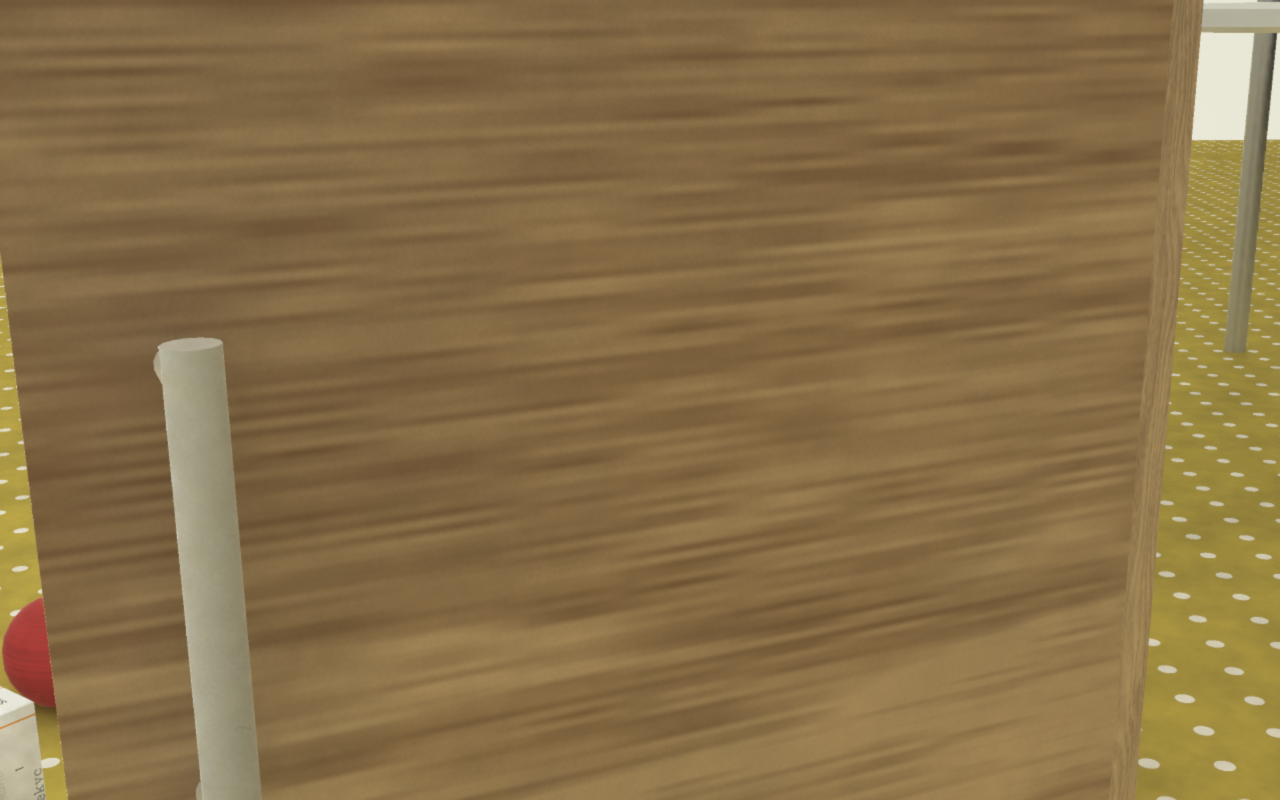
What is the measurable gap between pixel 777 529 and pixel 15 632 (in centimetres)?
78.3

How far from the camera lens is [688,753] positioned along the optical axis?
36.3 cm

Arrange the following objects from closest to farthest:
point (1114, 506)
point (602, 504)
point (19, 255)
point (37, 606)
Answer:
point (19, 255) → point (602, 504) → point (1114, 506) → point (37, 606)

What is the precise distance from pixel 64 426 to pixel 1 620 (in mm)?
975

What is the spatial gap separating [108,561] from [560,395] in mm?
100

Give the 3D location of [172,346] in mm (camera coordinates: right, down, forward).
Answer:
(-83, -9, 260)

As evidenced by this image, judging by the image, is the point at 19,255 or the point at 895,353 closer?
the point at 19,255

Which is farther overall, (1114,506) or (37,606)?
(37,606)

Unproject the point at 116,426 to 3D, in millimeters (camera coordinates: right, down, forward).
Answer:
(-103, 5, 289)

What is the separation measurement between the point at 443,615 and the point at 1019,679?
0.168 meters

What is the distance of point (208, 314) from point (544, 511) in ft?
0.284

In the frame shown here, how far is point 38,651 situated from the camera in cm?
97.5

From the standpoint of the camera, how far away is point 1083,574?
0.404 meters

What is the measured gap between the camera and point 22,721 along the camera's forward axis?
2.829ft

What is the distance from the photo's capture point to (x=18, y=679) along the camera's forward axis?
3.223 ft

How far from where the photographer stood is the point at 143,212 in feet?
0.924

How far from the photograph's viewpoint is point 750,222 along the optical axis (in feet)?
1.102

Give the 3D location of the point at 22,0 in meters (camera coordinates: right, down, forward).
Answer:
(-0.111, -0.072, 0.265)

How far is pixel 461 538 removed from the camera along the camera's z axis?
325mm

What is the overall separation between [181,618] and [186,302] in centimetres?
6.6

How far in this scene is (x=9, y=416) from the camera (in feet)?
5.731

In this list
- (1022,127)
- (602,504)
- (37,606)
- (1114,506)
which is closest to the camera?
(602,504)
